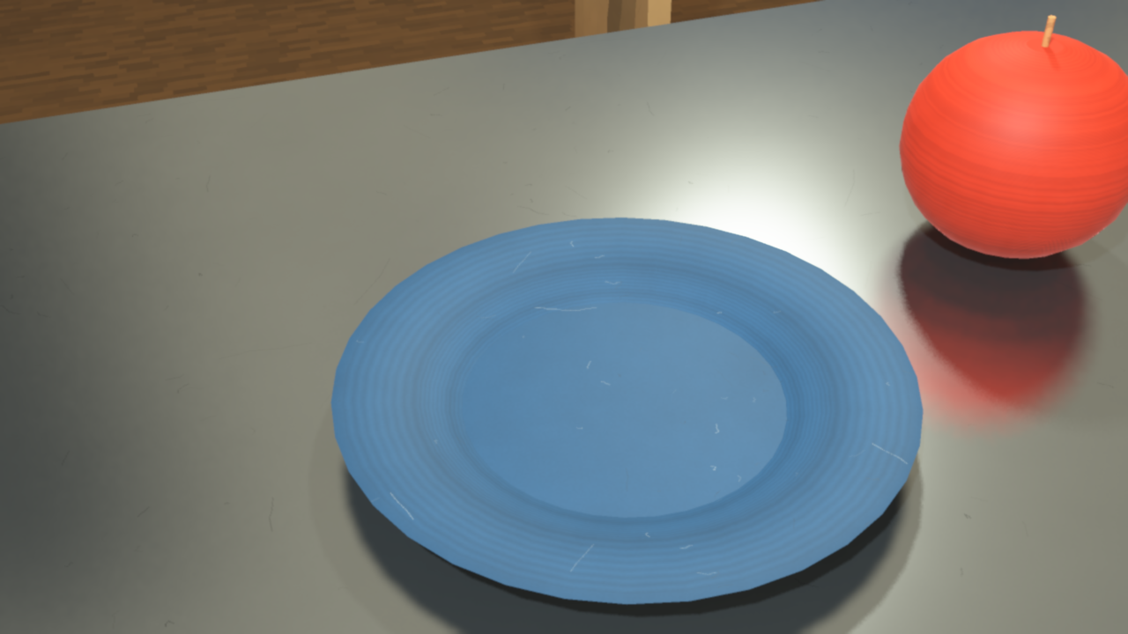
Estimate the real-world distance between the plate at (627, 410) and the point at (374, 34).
approx. 2.389 m
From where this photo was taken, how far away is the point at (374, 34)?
approx. 2.618 m
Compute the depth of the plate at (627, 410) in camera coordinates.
approx. 0.363 m
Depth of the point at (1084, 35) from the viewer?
approx. 0.588 m
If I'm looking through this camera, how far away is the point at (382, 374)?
approx. 0.365 m
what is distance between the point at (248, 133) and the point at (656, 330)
approx. 0.224 m
